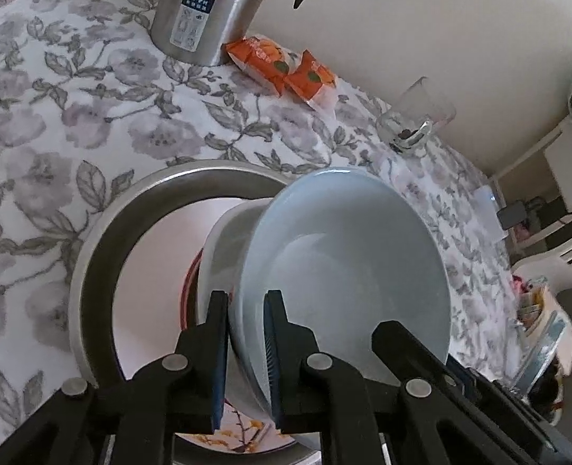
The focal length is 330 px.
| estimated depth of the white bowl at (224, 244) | 123 mm |
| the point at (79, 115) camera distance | 257 mm |
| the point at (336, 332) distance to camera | 158 mm |
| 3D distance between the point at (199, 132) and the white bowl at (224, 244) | 235 mm |
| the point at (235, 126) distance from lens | 344 mm |
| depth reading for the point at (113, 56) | 305 mm |
